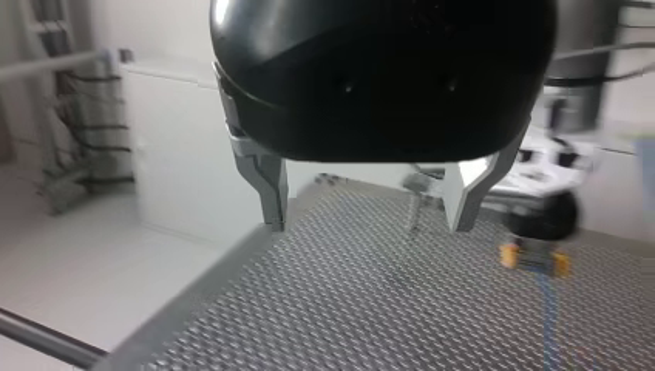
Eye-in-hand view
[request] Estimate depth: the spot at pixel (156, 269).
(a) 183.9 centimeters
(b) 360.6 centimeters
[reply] a
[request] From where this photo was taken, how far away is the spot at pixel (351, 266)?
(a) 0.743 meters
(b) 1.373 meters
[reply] a
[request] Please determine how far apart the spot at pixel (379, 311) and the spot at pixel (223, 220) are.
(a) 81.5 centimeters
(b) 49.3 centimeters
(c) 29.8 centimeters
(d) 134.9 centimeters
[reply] d
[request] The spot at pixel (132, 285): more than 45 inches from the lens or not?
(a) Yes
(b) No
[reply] a
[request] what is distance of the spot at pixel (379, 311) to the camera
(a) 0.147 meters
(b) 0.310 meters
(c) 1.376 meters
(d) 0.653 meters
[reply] d
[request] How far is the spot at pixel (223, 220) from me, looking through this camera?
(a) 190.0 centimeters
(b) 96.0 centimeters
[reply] a
